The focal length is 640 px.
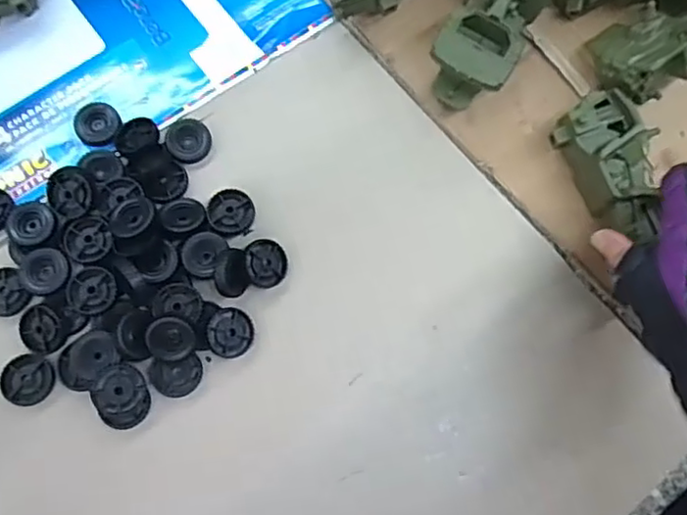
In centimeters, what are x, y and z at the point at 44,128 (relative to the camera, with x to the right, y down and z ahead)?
(-30.2, -13.0, 63.9)

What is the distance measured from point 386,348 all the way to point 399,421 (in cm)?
6.6

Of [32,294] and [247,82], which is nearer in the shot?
[32,294]

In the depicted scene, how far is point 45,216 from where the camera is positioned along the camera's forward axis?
0.590m

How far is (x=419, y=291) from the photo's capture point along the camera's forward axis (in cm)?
60.2

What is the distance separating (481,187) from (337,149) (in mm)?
147

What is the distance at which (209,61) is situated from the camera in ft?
2.202

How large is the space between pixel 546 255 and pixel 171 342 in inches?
13.95

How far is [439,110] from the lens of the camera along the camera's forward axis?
2.168ft

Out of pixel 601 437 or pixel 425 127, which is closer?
pixel 601 437

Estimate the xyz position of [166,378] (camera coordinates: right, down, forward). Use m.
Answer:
(-0.159, 0.108, 0.570)

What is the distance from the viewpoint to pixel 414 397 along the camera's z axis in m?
0.579

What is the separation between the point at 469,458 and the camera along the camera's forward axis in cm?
56.7

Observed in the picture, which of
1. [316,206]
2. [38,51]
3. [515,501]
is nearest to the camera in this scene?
[515,501]

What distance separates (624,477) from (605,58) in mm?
383

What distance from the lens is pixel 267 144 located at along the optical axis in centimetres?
64.0

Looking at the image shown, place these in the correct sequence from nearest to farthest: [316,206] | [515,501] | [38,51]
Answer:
[515,501], [316,206], [38,51]

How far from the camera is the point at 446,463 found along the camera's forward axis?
56.7 cm

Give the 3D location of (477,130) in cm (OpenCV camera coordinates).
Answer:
(13.5, -12.8, 65.4)

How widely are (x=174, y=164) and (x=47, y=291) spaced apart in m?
0.167

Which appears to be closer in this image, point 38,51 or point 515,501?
point 515,501

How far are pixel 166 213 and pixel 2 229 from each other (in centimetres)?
15.5

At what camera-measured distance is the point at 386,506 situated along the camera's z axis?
55.8cm
